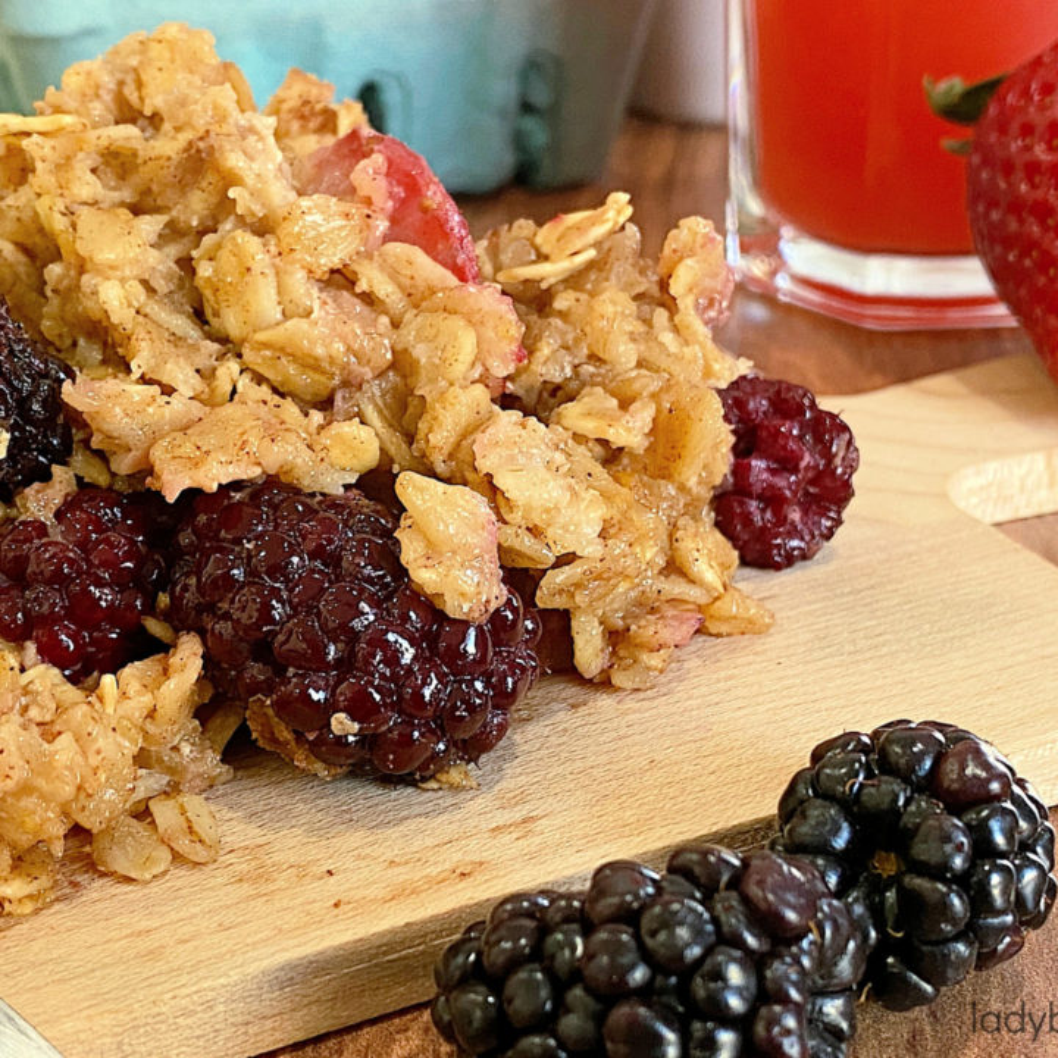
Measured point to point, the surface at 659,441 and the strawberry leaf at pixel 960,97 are 7.4 cm apart.
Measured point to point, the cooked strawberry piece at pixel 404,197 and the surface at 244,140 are 1.4 cm apart.
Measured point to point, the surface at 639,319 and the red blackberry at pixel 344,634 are 4.6 cm apart.
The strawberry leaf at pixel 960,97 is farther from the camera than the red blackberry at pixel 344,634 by 7.4 cm.
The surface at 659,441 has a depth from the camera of 18.1 cm.
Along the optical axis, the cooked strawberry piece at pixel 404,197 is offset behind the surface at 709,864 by 4.3 cm.
